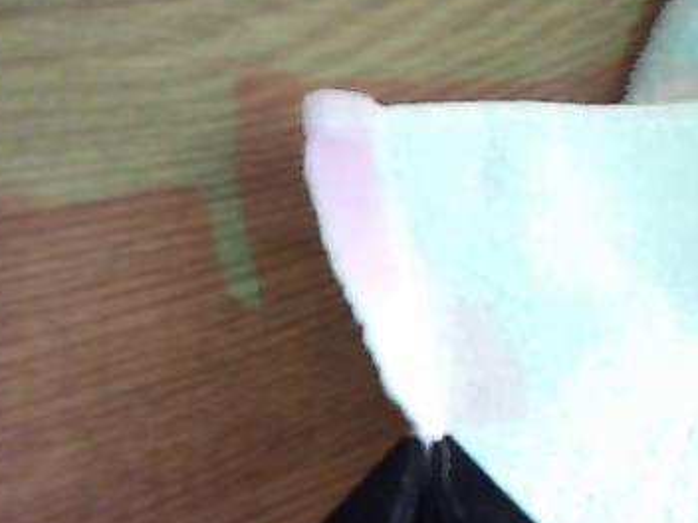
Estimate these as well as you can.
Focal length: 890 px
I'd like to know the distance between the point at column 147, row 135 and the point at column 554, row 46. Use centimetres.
10.1 cm.

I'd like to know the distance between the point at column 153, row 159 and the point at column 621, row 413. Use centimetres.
12.3 cm.

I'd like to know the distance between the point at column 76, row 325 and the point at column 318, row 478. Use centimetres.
5.5 cm.

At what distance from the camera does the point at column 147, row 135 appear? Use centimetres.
15.4 cm.

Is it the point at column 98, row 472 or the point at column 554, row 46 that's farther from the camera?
The point at column 554, row 46.

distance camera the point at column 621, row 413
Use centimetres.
20.7 cm.

